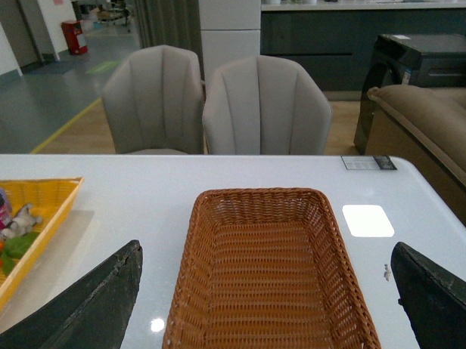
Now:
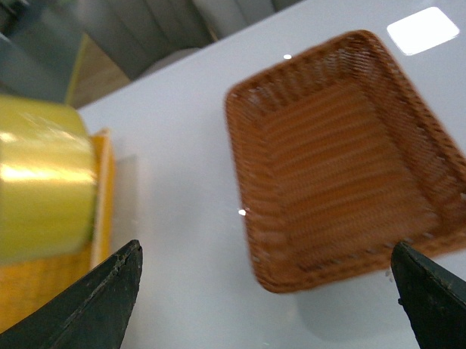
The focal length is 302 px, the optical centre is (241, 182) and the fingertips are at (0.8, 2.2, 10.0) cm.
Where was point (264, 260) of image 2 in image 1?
[175, 346]
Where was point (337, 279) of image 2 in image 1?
out of view
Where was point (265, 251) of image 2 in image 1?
[179, 339]
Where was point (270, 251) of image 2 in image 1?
[183, 341]
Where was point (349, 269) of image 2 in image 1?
out of view
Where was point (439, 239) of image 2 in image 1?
out of view
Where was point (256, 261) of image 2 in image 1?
[168, 344]
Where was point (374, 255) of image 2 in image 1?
out of view
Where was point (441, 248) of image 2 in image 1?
out of view
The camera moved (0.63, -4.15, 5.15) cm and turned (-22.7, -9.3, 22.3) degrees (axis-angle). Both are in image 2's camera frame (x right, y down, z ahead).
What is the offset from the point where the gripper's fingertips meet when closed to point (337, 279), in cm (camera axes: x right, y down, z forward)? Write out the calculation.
Same point in image 1: out of view, so can't triangulate
Depth by eye ≈ 30.5 cm
Right of the camera = (x - centre x) · depth / focal length = (337 - 241) · 30.5 / 302 = 9.7 cm
Down from the camera = (y - centre y) · depth / focal length = (279 - 182) · 30.5 / 302 = 9.8 cm
From the fingertips = (right, down, depth) - fingertips = (9.7, 9.8, 30.5) - (0.8, 2.2, 10.0) = (8.9, 7.6, 20.5) cm
Would closing now pinch that exact spot? no
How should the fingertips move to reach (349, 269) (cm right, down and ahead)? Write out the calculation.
Same point in image 1: out of view, so can't triangulate
Depth by eye ≈ 30.1 cm
Right of the camera = (x - centre x) · depth / focal length = (349 - 241) · 30.1 / 302 = 10.8 cm
Down from the camera = (y - centre y) · depth / focal length = (269 - 182) · 30.1 / 302 = 8.7 cm
From the fingertips = (right, down, depth) - fingertips = (10.8, 8.7, 30.1) - (0.8, 2.2, 10.0) = (10.0, 6.5, 20.1) cm
Would closing now pinch that exact spot? no
